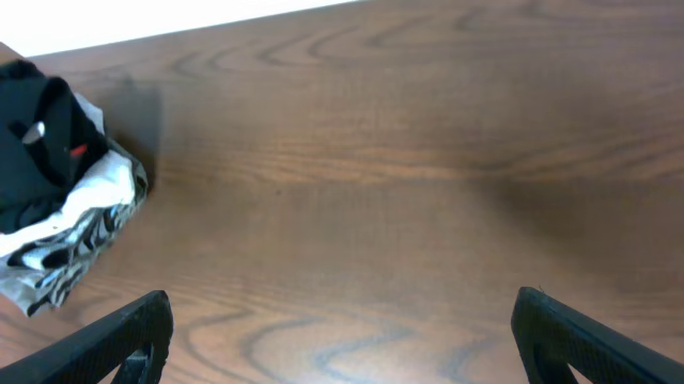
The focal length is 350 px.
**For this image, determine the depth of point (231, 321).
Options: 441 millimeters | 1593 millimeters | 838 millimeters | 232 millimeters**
441 millimeters

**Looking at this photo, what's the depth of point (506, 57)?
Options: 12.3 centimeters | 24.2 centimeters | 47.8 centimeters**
47.8 centimeters

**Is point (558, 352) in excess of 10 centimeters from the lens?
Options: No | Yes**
No

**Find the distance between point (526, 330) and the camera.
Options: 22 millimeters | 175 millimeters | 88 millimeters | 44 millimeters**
88 millimeters

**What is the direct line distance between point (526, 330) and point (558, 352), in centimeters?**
1.3 centimeters

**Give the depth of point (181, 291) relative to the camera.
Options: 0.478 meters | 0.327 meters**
0.478 meters

